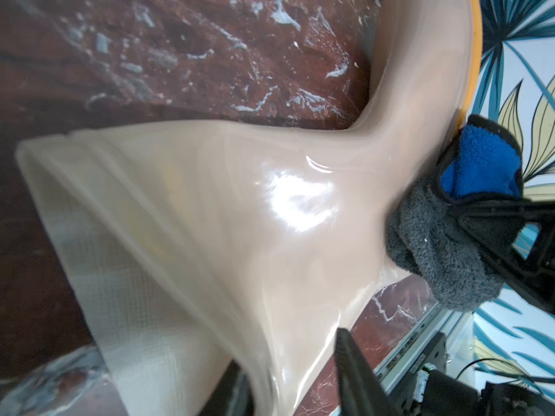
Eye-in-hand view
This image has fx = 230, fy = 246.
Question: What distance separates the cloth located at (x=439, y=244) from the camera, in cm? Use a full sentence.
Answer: The camera sees the cloth located at (x=439, y=244) at a depth of 17cm.

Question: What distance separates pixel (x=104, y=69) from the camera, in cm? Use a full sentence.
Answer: The camera sees pixel (x=104, y=69) at a depth of 11cm.

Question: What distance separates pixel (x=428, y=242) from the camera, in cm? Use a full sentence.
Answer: The camera sees pixel (x=428, y=242) at a depth of 17cm.

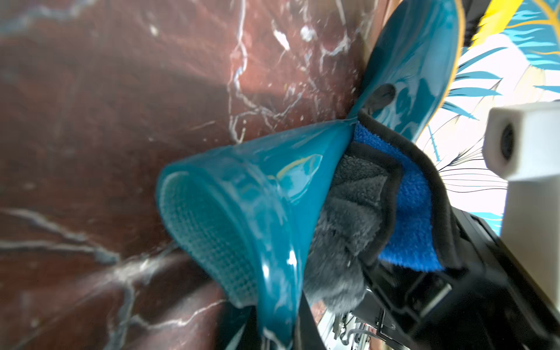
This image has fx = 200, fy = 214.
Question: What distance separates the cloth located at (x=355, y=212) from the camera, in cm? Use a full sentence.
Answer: The camera sees the cloth located at (x=355, y=212) at a depth of 12cm.

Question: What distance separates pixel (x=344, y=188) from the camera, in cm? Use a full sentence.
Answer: The camera sees pixel (x=344, y=188) at a depth of 13cm.

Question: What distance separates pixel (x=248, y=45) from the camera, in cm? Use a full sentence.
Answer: The camera sees pixel (x=248, y=45) at a depth of 9cm.

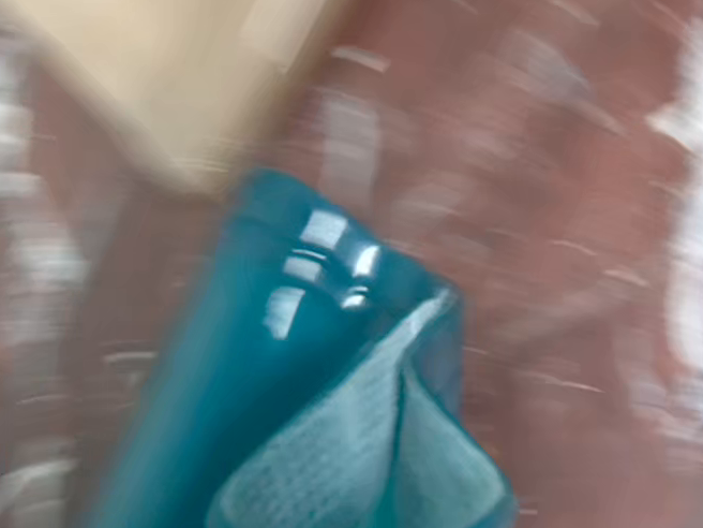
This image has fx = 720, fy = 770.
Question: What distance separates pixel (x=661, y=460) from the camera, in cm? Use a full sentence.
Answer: The camera sees pixel (x=661, y=460) at a depth of 19cm.

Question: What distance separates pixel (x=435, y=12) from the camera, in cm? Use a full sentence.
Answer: The camera sees pixel (x=435, y=12) at a depth of 24cm.

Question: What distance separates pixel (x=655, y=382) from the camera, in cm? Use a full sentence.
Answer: The camera sees pixel (x=655, y=382) at a depth of 20cm.

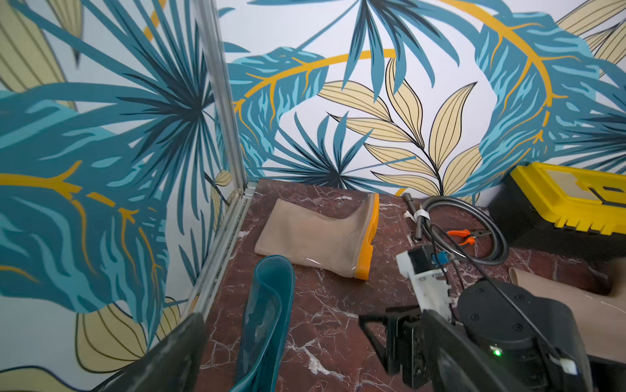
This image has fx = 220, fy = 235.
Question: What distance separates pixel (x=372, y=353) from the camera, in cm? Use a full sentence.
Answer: The camera sees pixel (x=372, y=353) at a depth of 42cm.

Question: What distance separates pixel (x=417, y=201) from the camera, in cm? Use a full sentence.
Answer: The camera sees pixel (x=417, y=201) at a depth of 71cm.

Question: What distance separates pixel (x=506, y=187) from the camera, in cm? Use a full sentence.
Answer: The camera sees pixel (x=506, y=187) at a depth of 64cm.

